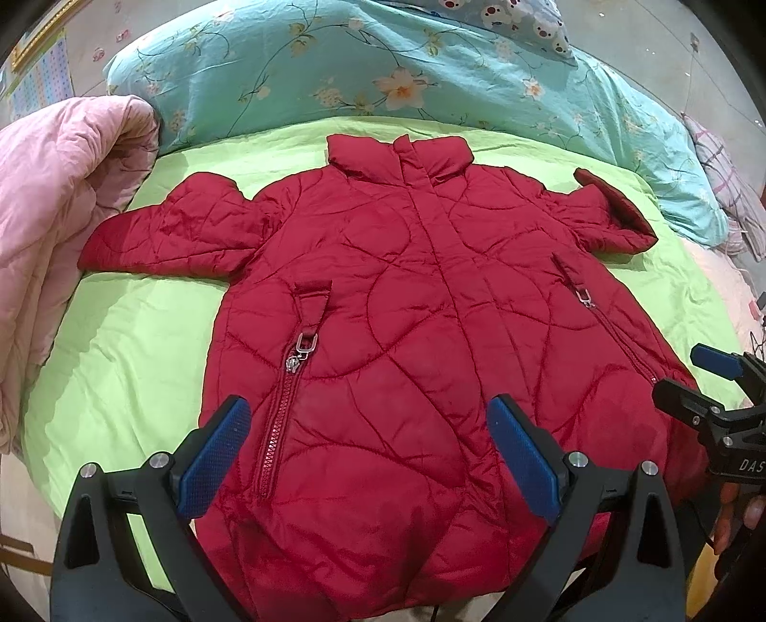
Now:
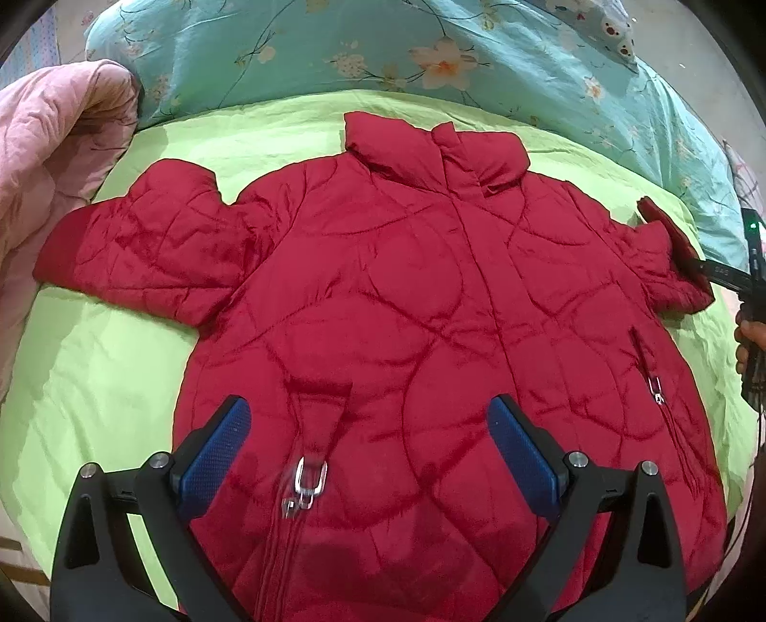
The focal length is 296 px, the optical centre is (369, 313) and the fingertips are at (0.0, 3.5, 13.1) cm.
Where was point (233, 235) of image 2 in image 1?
[254, 216]
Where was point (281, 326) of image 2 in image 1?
[288, 266]
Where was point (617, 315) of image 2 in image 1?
[540, 249]
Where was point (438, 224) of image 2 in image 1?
[395, 204]
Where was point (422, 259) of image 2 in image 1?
[381, 223]
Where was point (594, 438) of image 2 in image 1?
[521, 325]
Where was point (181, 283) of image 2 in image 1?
[219, 247]
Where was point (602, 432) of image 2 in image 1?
[529, 322]
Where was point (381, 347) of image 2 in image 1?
[352, 270]
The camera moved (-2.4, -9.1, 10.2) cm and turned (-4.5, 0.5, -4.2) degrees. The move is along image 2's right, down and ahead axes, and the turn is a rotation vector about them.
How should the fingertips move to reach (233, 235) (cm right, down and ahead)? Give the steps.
In image 1: (254, 216)
Lens distortion: too large to triangulate
Depth ≈ 21.3 cm
Right of the camera ≈ -10.9 cm
Down from the camera ≈ -6.2 cm
Offset = (right, down, depth) - fingertips = (-10.9, -6.2, 21.3) - (0.0, 3.5, 13.1) = (-10.9, -9.7, 8.2) cm
Between the fingers? no
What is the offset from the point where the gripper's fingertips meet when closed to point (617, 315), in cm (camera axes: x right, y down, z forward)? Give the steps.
In image 1: (540, 249)
Lens distortion: too large to triangulate
Depth ≈ 21.1 cm
Right of the camera ≈ 24.2 cm
Down from the camera ≈ 0.2 cm
Offset = (right, down, depth) - fingertips = (24.2, 0.2, 21.1) - (0.0, 3.5, 13.1) = (24.2, -3.3, 8.0) cm
Between the fingers? no
